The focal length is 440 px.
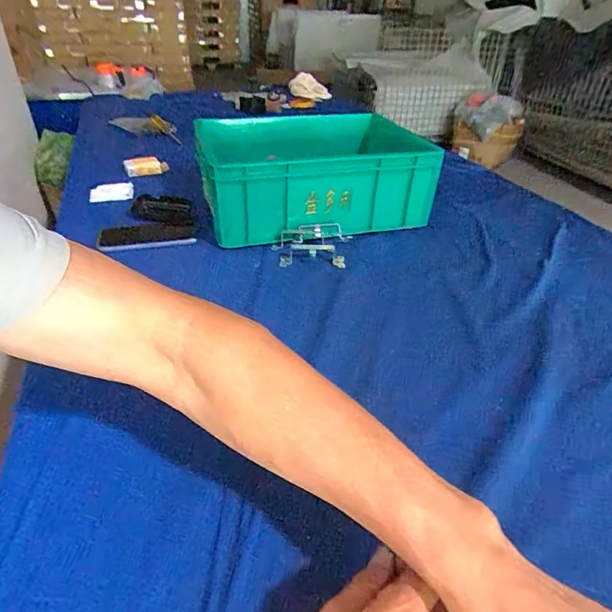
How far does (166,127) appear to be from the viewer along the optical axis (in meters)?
1.283

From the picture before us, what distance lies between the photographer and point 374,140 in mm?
979

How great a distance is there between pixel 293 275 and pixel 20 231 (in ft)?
1.758

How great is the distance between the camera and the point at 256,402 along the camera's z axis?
0.278 meters

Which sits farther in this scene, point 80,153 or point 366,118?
point 80,153

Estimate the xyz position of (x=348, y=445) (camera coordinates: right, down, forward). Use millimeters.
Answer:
(26, 85, 267)

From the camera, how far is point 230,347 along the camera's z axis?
0.938 ft

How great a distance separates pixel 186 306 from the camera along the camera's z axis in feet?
0.983

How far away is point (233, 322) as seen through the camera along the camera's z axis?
0.995ft

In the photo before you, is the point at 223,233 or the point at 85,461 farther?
the point at 223,233

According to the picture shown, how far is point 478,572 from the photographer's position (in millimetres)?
242

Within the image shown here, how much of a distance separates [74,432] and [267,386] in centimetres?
26.8

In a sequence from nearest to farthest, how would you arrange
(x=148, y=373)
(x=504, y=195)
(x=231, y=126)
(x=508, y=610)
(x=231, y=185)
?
(x=508, y=610) < (x=148, y=373) < (x=231, y=185) < (x=504, y=195) < (x=231, y=126)

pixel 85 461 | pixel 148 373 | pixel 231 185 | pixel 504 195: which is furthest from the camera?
pixel 504 195

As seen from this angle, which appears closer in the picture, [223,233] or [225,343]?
[225,343]

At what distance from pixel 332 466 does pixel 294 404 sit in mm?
44

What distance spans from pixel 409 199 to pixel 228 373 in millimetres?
603

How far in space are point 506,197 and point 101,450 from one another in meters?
0.765

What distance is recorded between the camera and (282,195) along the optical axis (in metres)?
0.731

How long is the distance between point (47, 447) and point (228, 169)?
0.446 m

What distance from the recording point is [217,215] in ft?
2.376

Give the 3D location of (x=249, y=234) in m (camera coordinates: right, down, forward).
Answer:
(-0.096, -0.122, 0.749)

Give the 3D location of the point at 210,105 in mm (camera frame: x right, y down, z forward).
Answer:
(-360, -758, 1661)
